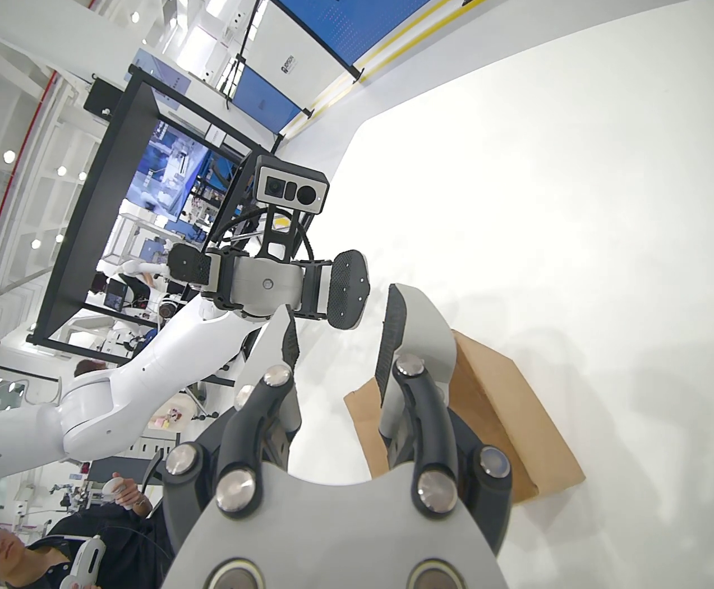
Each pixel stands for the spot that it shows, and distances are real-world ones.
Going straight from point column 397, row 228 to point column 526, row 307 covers 18.9 cm.
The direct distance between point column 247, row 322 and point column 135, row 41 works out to 377.1 cm.
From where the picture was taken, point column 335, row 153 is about 178.3 cm away.
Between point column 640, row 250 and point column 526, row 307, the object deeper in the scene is point column 526, row 307.
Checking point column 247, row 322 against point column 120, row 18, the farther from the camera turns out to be point column 120, row 18.
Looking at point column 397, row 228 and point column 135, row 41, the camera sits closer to point column 397, row 228.
